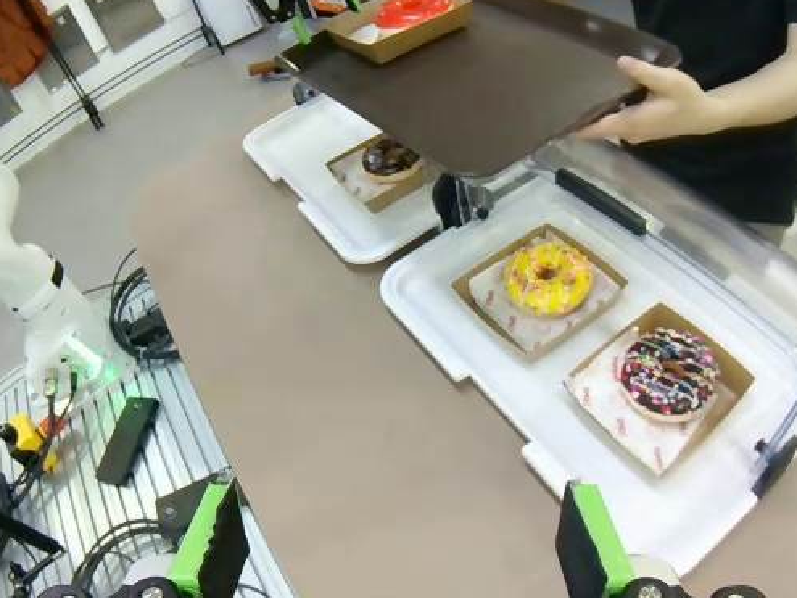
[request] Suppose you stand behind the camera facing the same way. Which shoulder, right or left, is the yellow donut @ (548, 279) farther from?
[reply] left
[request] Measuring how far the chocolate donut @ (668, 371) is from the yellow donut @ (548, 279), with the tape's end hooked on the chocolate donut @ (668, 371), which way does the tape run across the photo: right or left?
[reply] left
